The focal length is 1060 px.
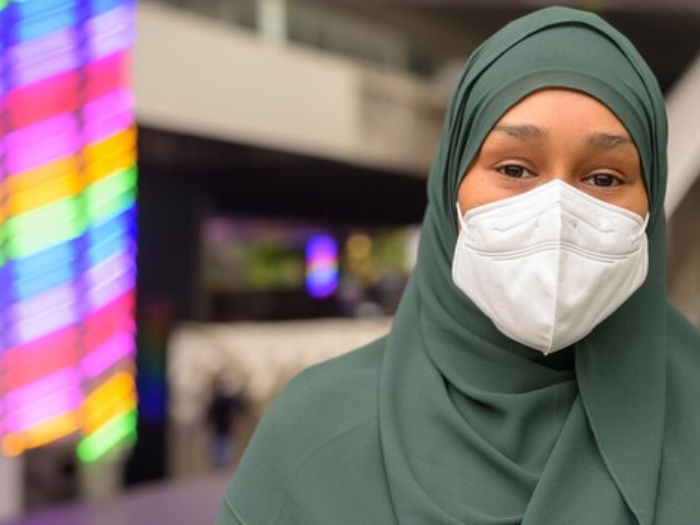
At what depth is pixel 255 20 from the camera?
1032 cm

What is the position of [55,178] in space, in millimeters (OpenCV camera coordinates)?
(-1280, -363, 4644)

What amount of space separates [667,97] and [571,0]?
2.84 meters

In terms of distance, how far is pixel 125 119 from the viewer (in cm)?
491

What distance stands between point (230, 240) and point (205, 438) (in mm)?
10472

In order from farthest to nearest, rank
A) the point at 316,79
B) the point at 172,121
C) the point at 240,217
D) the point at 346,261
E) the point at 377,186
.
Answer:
the point at 346,261
the point at 240,217
the point at 377,186
the point at 316,79
the point at 172,121

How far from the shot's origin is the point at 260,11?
10.4 m

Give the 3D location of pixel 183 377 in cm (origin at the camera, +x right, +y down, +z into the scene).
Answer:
(-110, 76, 701)

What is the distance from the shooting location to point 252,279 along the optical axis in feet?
57.2

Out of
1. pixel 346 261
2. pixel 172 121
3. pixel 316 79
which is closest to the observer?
pixel 172 121

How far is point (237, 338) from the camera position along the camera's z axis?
802 centimetres

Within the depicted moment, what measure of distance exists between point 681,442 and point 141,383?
4.94m

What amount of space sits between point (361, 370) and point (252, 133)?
8182mm

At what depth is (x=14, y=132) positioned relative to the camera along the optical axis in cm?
458

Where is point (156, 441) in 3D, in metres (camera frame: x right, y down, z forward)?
(-1.11, 1.02, 6.09)

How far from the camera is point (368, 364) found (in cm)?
126

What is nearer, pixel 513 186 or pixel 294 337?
pixel 513 186

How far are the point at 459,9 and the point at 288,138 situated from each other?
5690 millimetres

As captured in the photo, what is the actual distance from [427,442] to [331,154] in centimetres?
947

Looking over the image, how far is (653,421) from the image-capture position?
1122mm

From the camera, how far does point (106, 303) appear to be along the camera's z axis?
4804 mm

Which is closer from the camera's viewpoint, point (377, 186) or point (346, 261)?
point (377, 186)

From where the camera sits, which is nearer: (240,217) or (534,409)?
(534,409)
